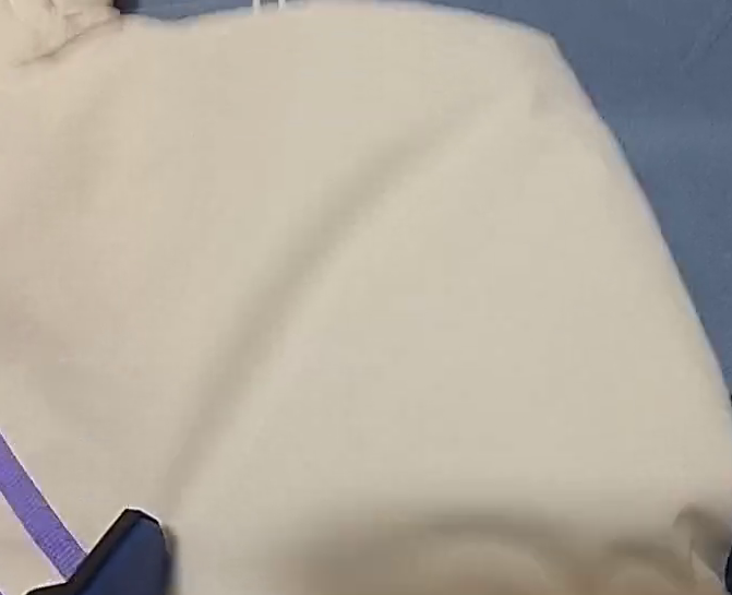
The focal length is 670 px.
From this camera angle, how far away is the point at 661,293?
0.12 metres

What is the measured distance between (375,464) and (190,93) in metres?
0.10

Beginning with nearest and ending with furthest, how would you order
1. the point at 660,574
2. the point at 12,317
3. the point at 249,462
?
1. the point at 660,574
2. the point at 249,462
3. the point at 12,317

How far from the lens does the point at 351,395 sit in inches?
4.46

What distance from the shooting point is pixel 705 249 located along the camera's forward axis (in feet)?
0.64

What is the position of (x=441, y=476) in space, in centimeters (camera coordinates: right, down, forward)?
(1.1, 2.8, 10.2)

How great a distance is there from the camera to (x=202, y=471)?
0.365 feet

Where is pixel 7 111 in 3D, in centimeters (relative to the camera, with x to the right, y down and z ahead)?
(-9.3, -4.8, 15.2)

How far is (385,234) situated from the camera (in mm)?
129

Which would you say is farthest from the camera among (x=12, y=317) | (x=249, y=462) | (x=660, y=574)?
(x=12, y=317)

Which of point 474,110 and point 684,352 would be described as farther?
point 474,110

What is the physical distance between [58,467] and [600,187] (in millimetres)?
121

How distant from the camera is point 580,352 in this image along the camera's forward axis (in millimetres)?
111

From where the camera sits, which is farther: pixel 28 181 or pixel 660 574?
pixel 28 181

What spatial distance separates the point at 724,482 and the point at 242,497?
0.08 metres

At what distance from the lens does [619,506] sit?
0.10 meters

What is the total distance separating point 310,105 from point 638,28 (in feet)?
0.82

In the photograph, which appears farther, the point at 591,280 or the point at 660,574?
the point at 591,280

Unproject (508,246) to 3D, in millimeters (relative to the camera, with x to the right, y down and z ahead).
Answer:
(27, -10, 125)

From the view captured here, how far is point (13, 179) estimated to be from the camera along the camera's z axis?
0.468 feet

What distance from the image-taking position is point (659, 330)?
0.367 ft

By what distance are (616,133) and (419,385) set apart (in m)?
0.18

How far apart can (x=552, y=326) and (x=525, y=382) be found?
0.040 feet
